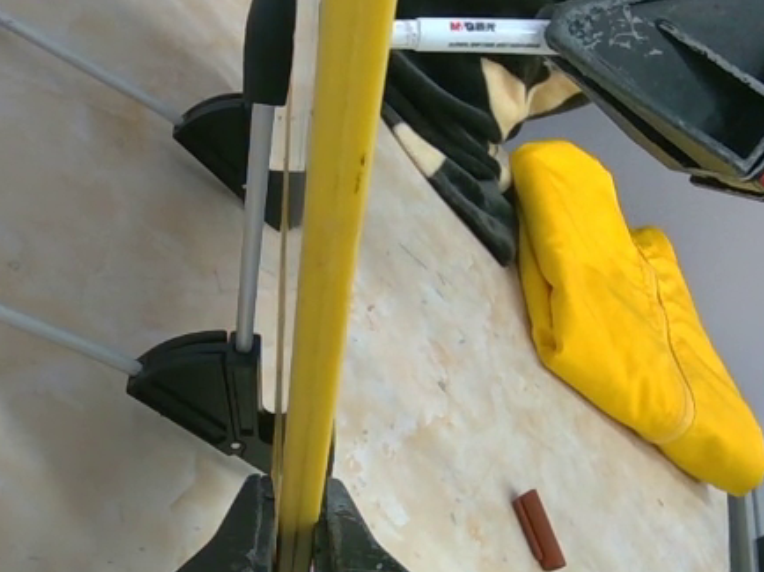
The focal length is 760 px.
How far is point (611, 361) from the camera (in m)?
0.537
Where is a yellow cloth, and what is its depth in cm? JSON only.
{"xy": [617, 328], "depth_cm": 55.5}
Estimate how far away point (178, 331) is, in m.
0.283
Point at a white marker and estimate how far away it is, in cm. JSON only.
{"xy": [421, 36], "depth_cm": 24.6}
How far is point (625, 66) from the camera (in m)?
0.244
